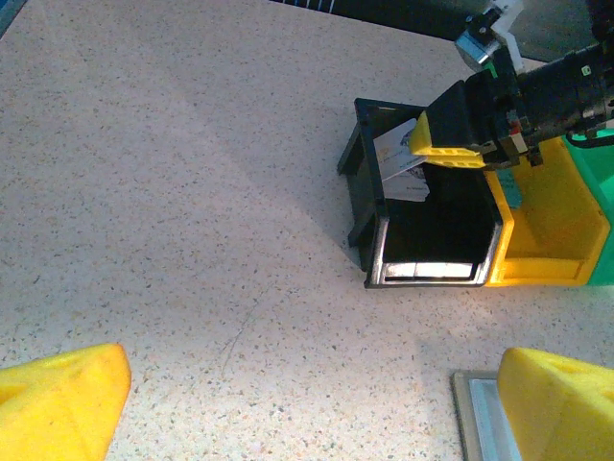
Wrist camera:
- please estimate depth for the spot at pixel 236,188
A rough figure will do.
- Depth: 38 cm.
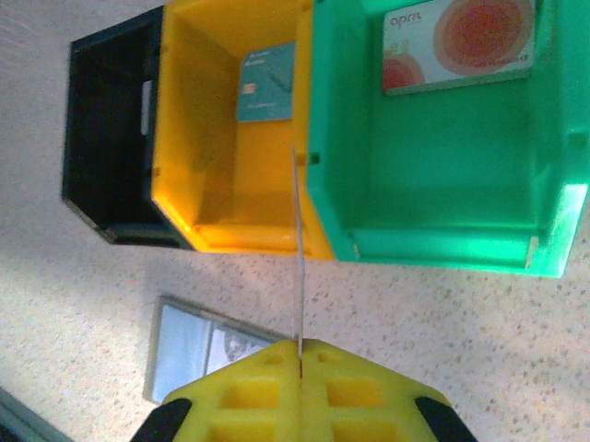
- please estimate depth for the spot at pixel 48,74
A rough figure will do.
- Depth: 48 cm.
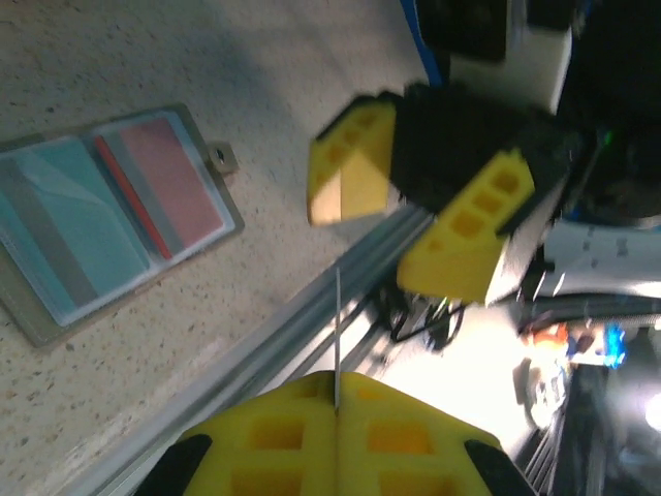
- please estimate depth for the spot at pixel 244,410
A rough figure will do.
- Depth: 7 cm.
